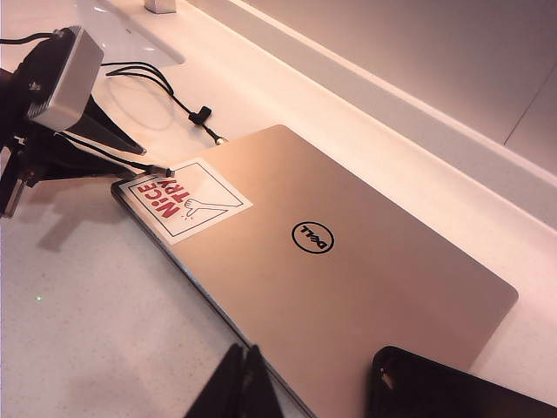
Suppose the picture is drawn on a screen starting at its bottom row. Which shows up first, the silver Dell laptop or the black phone? Return JSON.

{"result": "the black phone"}

Counting items across the picture from one side, which side, left or right, should you count from for the silver Dell laptop to be counted after the black phone? Return JSON.

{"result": "right"}

Splitting the image with a vertical line between the black phone and the silver Dell laptop, is the black phone in the left or right part? Return JSON.

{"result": "right"}

